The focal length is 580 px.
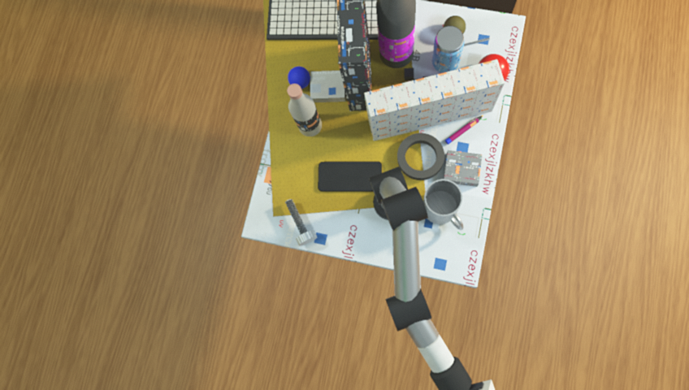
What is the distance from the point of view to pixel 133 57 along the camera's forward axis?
7.926 ft

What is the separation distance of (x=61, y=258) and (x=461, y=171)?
1.657m

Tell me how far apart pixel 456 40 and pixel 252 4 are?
1310mm

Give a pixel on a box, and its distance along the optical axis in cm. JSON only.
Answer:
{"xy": [327, 86], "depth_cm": 146.7}

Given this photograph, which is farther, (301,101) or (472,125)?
(472,125)

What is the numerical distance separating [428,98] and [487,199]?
0.299 metres

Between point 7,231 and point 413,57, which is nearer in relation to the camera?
point 413,57

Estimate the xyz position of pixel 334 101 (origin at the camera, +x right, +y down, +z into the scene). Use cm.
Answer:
(-2.6, -23.8, 148.1)

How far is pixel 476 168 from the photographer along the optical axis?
1.389 m

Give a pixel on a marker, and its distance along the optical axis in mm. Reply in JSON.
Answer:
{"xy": [463, 130], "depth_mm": 1427}

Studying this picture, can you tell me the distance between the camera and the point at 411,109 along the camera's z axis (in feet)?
4.252

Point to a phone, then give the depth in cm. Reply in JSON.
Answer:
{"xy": [347, 175], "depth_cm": 143.4}

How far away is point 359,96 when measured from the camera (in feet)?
4.530

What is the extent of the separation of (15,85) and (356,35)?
1863 millimetres

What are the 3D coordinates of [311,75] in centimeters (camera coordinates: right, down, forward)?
(-8.3, -30.3, 147.7)

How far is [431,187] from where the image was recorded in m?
1.328

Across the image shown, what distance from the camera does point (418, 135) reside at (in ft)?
4.670

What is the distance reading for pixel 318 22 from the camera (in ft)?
4.986

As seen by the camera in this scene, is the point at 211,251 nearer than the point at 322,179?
No

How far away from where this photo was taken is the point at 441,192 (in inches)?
55.44
